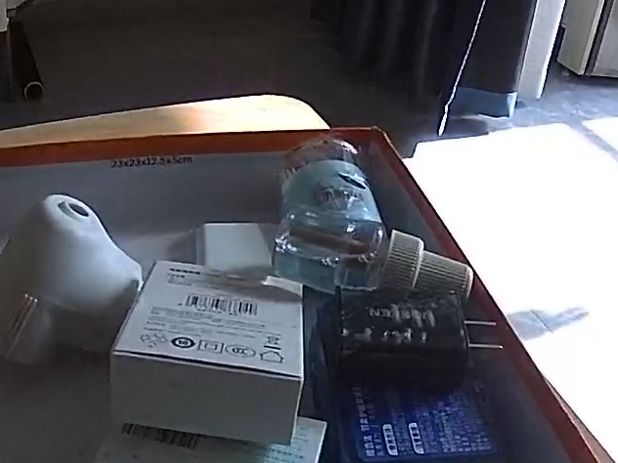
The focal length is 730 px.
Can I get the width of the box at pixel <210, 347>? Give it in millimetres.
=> Around 57 millimetres across.
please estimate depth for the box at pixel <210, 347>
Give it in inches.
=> Depth: 8.6 inches.
